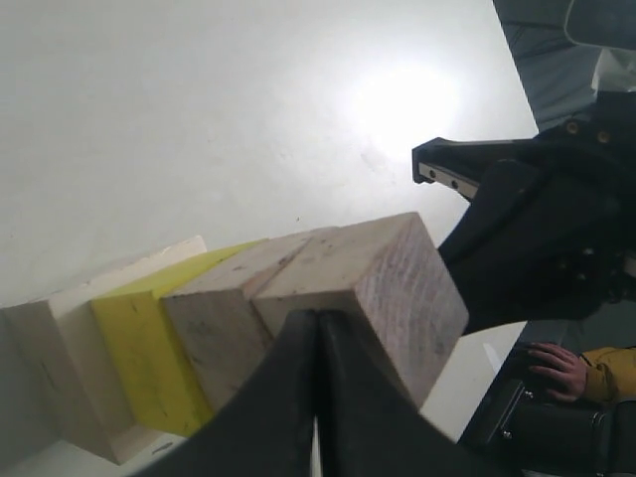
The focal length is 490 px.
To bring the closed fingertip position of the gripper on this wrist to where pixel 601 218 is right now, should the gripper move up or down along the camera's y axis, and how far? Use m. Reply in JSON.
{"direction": "up", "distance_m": 0.031}

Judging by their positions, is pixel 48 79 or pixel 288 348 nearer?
pixel 288 348

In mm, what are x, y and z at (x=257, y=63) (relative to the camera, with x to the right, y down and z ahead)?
(-50, -131, 420)

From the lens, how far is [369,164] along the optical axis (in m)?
0.502

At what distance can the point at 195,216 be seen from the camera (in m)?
0.352

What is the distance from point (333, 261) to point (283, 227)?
0.274 m

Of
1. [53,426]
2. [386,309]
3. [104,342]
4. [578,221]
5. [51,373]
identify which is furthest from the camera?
[53,426]

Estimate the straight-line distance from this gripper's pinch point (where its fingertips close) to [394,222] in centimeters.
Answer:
4.2

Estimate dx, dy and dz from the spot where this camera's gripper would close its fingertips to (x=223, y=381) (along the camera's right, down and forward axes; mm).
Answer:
(-33, 23, 45)

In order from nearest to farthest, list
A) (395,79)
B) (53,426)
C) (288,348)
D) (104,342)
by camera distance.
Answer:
1. (288,348)
2. (104,342)
3. (53,426)
4. (395,79)

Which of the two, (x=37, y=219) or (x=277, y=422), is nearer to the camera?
(x=277, y=422)

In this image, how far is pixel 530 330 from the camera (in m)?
2.117

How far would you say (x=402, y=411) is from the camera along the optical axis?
75 millimetres

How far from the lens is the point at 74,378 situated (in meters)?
0.214

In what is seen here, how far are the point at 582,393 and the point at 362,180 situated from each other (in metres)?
0.952

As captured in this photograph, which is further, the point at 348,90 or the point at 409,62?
the point at 409,62

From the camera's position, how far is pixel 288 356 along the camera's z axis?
0.092 m

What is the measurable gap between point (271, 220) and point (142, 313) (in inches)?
8.67

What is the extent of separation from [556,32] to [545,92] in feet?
1.222

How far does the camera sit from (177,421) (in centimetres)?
19.0

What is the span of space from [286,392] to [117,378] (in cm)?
16.5

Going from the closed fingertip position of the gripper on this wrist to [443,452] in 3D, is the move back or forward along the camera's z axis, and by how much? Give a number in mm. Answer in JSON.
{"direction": "back", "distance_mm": 56}

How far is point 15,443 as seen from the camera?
0.255 m

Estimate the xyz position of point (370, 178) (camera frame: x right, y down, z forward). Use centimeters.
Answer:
(5.5, -3.9, 49.9)

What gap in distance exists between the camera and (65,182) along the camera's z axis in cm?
29.5

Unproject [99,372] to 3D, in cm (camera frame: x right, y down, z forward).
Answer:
(-9.3, 6.7, 21.3)

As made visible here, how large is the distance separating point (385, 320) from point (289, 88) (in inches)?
13.97
